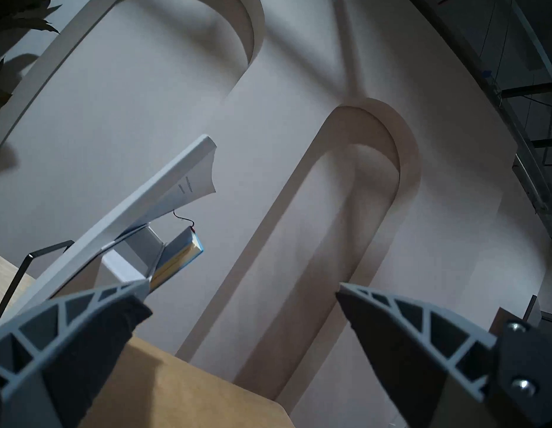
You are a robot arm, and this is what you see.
Can you measure the surface at (308, 373) to the surface at (46, 56)? -> Approx. 2.2 m.
need distance the surface at (109, 177) to the surface at (457, 142) -> Approx. 2.2 m.
Give me the difference in range between the surface at (457, 142) and the surface at (46, 56), the first being farther. -> Approx. 0.9 m.
How far from the camera would you say the surface at (250, 37) is? -> Approx. 1.6 m.
Estimate the camera's range to the surface at (109, 177). -> Approx. 1.3 m.
Which of the two, the surface at (149, 33) or the surface at (308, 373), is further from the camera? -> The surface at (308, 373).
